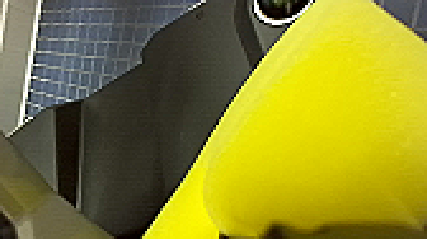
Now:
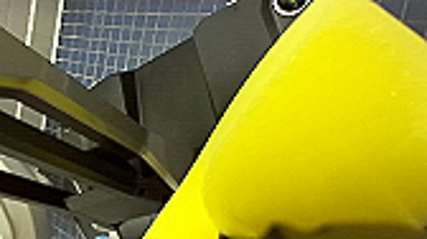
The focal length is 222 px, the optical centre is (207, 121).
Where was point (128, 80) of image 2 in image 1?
[68, 114]
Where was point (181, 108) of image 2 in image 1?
[129, 159]
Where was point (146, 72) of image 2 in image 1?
[95, 102]
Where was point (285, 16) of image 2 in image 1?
[276, 25]
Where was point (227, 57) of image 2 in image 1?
[185, 91]
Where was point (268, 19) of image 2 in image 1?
[247, 30]
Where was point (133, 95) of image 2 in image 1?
[74, 134]
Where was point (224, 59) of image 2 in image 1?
[181, 94]
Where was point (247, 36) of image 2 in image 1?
[215, 59]
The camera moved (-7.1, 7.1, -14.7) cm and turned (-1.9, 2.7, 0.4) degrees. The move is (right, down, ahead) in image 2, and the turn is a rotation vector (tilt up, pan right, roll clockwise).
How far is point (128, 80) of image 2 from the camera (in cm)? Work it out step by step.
In image 1: (68, 114)
Lens distortion: small
With the camera's turn undone = (68, 114) rotated by (1.9, -2.7, -0.4) degrees = (53, 107)
Shift in x = 53 - 128 = -75 px
Pixels from centre = 53 - 207 = -154 px
Depth = (focal length × move right - pixels from centre × move ahead) / shift = (222 × (-7.1) - (-154) × (-14.7)) / (-75) = (-1576.2 - 2263.8) / (-75) = -3840 / (-75) = 51.2 cm
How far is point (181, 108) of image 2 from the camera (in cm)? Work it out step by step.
In image 1: (129, 159)
Lens distortion: small
With the camera's turn undone = (129, 159) rotated by (1.9, -2.7, -0.4) degrees = (118, 153)
Shift in x = 118 - 181 = -63 px
Pixels from centre = 118 - 207 = -89 px
Depth = (focal length × move right - pixels from centre × move ahead) / shift = (222 × (-7.1) - (-89) × (-14.7)) / (-63) = (-1576.2 - 1308.3) / (-63) = -2884.5 / (-63) = 45.8 cm
